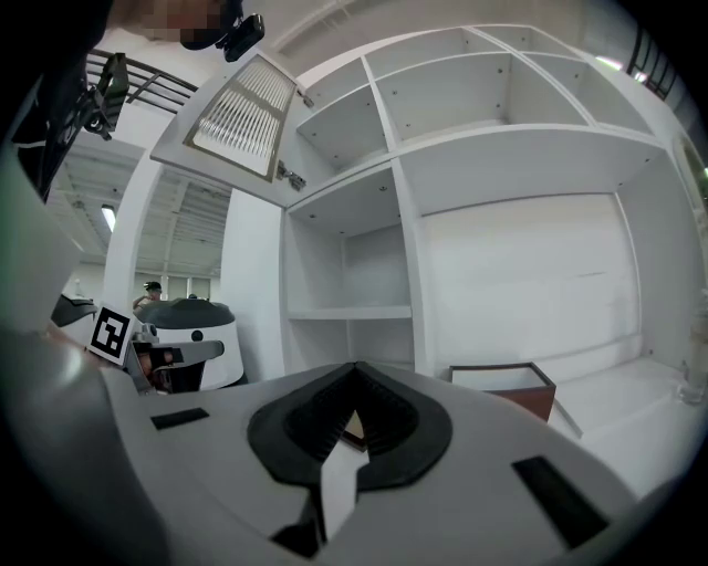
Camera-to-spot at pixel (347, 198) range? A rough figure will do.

33 centimetres.

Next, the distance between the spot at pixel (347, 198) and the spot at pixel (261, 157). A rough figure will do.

24 centimetres.

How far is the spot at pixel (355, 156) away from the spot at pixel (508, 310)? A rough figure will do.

72 centimetres.

